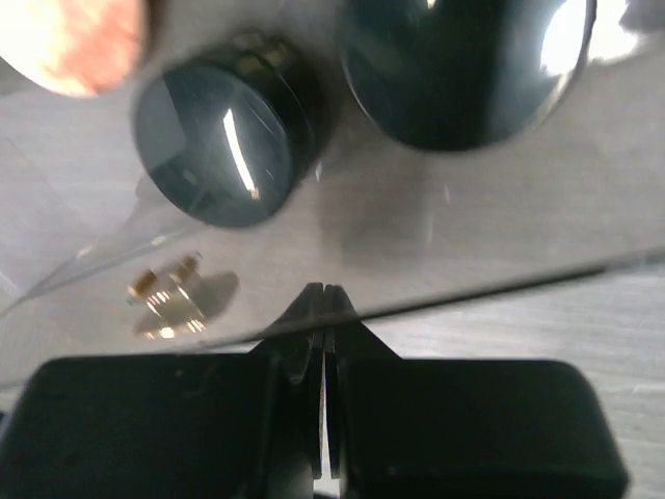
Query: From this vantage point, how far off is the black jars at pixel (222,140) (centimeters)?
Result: 9.8
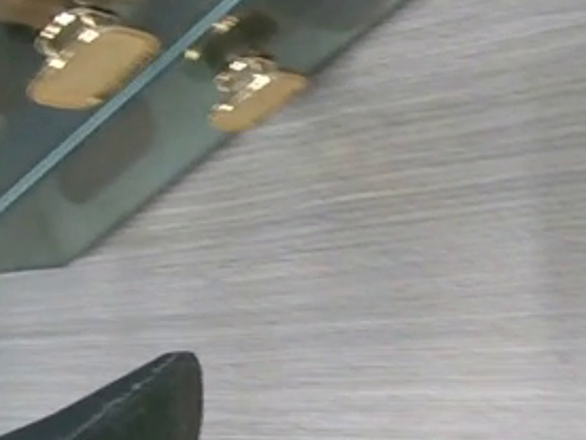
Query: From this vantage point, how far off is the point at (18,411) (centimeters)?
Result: 47.3
